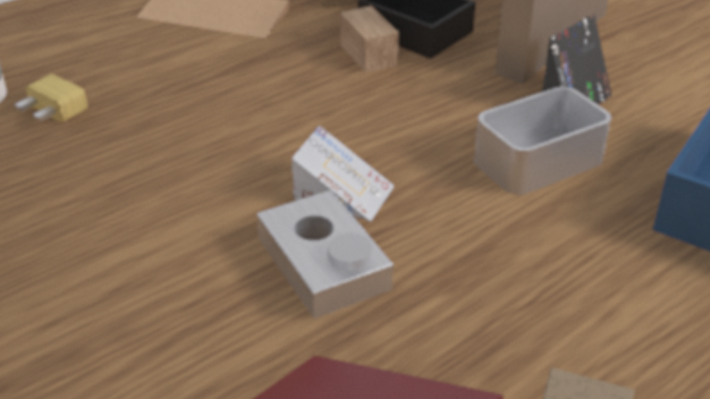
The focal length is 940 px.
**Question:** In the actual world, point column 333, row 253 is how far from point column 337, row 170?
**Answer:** approximately 91mm

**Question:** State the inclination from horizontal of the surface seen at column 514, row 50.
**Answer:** approximately 90°

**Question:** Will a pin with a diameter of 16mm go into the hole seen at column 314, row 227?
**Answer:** yes

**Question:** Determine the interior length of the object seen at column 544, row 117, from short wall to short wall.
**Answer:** approximately 80mm

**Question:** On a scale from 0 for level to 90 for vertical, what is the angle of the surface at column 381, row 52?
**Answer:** approximately 90°

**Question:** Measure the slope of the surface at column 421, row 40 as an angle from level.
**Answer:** approximately 90°

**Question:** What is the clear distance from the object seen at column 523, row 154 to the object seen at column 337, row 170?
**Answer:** approximately 63mm

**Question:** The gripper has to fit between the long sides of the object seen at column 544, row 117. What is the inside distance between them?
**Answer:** approximately 48mm

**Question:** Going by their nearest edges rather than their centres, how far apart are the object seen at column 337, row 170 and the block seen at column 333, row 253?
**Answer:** approximately 5mm

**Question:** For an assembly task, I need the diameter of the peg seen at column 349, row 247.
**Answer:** approximately 26mm

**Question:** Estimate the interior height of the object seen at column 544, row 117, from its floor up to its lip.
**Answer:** approximately 34mm

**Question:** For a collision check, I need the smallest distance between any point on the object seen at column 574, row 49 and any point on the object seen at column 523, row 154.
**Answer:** approximately 11mm

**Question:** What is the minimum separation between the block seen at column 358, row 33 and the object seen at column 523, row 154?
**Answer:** approximately 136mm

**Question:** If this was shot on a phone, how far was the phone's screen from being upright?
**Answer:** approximately 38°

